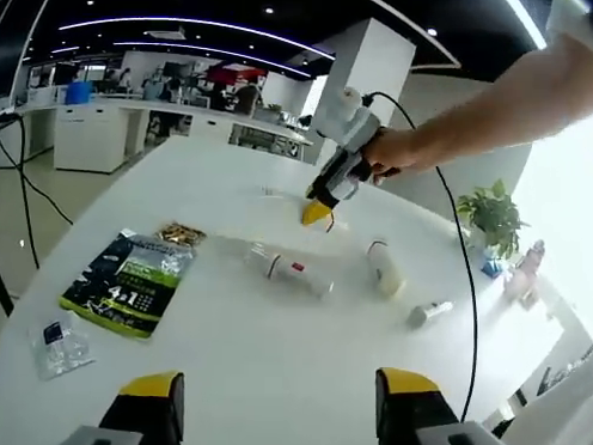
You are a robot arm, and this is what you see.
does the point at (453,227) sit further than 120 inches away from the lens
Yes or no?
No.

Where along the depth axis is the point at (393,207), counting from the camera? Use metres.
About 1.066 metres.

